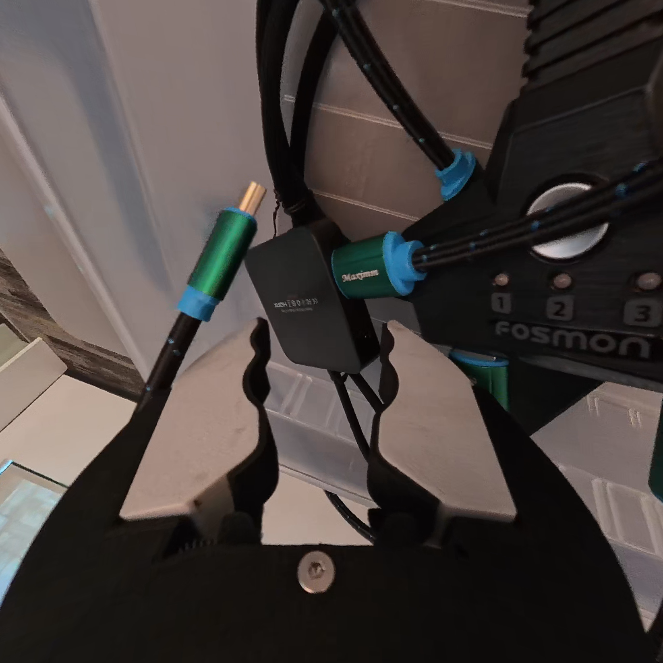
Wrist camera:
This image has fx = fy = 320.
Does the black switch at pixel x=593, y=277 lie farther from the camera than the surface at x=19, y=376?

No.

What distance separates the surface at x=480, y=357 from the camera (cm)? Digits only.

9.6

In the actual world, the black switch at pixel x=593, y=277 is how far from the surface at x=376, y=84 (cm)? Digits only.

7.1

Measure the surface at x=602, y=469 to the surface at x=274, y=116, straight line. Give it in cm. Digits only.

22.7

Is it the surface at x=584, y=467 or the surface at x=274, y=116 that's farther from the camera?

surface at x=584, y=467

